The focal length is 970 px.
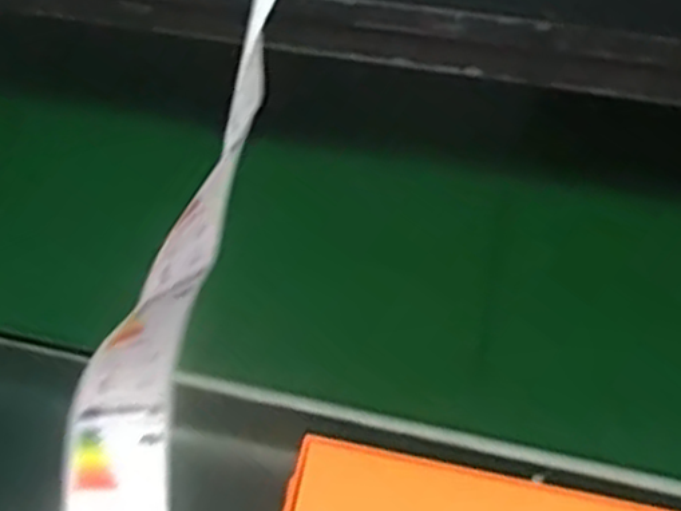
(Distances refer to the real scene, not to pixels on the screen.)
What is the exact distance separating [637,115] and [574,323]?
0.713 ft

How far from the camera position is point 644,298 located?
0.987 metres

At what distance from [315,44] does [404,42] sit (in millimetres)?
98

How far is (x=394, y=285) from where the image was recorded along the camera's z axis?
1.063m

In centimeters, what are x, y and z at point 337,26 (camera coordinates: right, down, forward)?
(-0.4, -25.5, 105.2)

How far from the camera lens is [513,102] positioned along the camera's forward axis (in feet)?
3.315

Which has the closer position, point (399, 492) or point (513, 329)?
point (399, 492)

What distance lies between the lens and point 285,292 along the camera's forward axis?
1.094m

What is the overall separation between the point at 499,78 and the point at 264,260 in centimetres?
32.5

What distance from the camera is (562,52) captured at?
1.032 m

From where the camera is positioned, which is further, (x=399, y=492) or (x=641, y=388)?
(x=641, y=388)

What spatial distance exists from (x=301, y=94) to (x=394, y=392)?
13.11 inches

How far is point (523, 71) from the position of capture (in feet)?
3.331

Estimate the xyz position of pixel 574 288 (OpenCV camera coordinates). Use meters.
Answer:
(0.233, 0.029, 1.013)

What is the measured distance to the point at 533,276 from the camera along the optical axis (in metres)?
1.027

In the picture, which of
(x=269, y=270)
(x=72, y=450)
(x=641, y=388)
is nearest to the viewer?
(x=72, y=450)

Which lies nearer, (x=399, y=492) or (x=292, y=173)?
(x=399, y=492)

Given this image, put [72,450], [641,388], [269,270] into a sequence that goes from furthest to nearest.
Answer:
1. [269,270]
2. [641,388]
3. [72,450]

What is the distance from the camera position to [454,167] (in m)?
1.037

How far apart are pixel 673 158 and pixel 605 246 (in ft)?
0.358

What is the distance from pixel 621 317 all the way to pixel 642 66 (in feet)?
0.859

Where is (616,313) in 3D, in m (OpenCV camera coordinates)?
(0.269, 0.053, 0.998)

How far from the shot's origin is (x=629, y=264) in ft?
3.265
